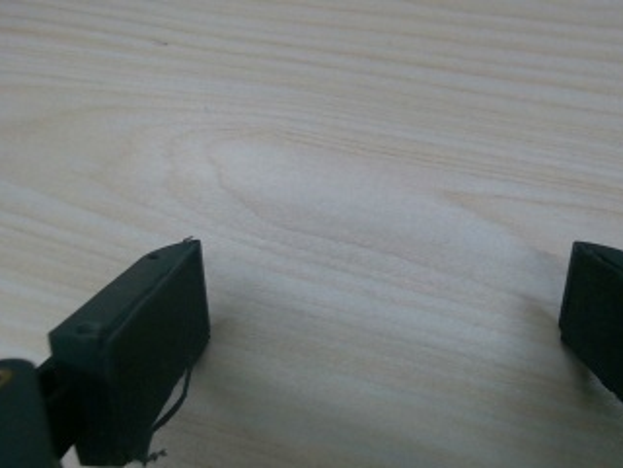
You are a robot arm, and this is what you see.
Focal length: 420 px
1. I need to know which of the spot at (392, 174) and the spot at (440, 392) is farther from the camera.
the spot at (392, 174)
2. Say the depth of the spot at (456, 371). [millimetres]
93 millimetres
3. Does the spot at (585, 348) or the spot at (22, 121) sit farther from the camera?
the spot at (22, 121)
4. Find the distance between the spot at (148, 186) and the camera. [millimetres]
125 millimetres
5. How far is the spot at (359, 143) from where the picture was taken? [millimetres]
126 millimetres
